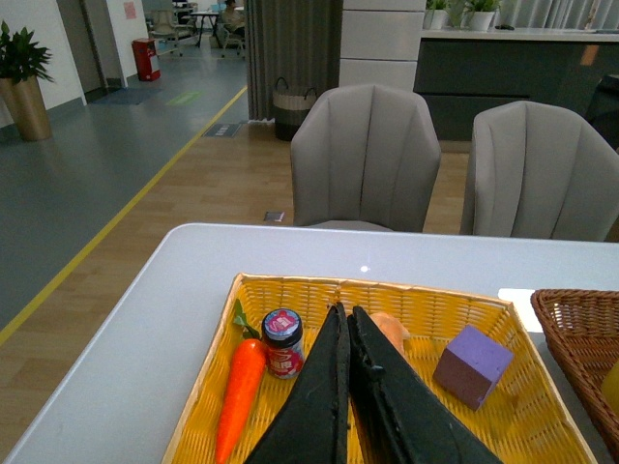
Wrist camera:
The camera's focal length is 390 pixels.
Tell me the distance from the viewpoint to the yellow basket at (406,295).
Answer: roughly 0.522 meters
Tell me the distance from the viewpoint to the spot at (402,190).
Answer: roughly 1.034 meters
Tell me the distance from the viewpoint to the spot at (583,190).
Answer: roughly 0.951 meters
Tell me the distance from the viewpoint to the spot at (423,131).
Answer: roughly 0.977 meters
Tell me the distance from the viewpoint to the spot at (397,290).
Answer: roughly 0.522 meters
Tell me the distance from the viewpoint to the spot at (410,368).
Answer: roughly 0.075 meters
